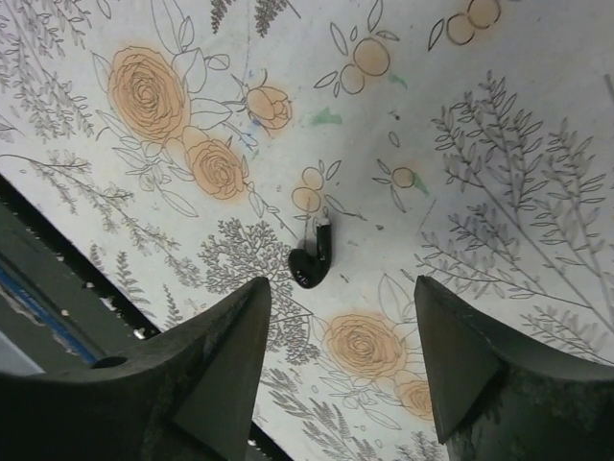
(1) Less than 11 centimeters between the lens and the spot at pixel (152, 239)?
Solution: no
(2) Give me the depth of the spot at pixel (277, 130). Roughly is fine.
Solution: About 16 centimeters from the camera.
(3) What's the distance between the spot at pixel (450, 314) and the spot at pixel (277, 130)? Roughly is fine.
Solution: 10 centimeters
(4) Report the depth value at the spot at pixel (609, 176). Roughly is fine.
Solution: It's about 12 centimeters away.
(5) Estimate the camera's range to the spot at pixel (450, 314). Roughly is fine.
Solution: It's about 10 centimeters away.
(6) So how far away from us is the spot at pixel (340, 185) in this picture? Roughly is fine.
Solution: 16 centimeters, roughly.
